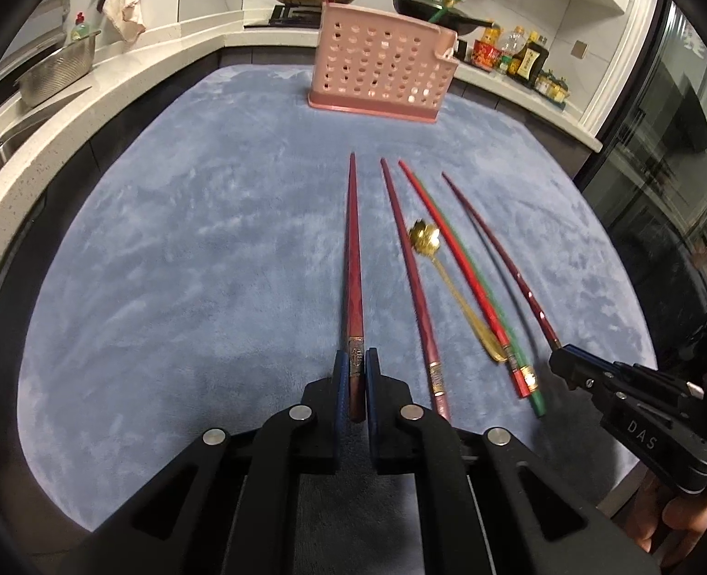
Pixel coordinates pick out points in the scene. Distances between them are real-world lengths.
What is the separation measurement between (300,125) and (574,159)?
1087 millimetres

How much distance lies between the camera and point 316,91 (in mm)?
293

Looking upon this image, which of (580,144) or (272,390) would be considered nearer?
(272,390)

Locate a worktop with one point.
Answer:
(195, 262)

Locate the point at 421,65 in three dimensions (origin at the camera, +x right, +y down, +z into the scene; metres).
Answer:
(0.085, -0.280, 0.268)

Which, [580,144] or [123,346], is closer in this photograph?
[123,346]

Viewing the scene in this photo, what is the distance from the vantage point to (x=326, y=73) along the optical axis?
0.889 feet

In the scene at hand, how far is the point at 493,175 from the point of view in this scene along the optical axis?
0.302m

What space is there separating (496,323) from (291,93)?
385 millimetres

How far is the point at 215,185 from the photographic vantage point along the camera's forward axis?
206 millimetres

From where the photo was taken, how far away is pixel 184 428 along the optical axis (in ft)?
0.381

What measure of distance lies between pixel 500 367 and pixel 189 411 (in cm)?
19.2

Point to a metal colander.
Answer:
(57, 71)

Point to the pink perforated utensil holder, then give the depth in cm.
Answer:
[383, 73], 27.4 cm

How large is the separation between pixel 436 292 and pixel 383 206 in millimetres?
85

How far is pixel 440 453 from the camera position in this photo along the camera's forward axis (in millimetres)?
57

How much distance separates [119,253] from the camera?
15.7cm

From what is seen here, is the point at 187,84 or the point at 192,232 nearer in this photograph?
the point at 192,232

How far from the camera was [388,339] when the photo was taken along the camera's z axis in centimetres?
16.6

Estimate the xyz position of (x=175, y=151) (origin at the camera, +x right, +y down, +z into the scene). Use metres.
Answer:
(-0.185, -0.139, 0.225)
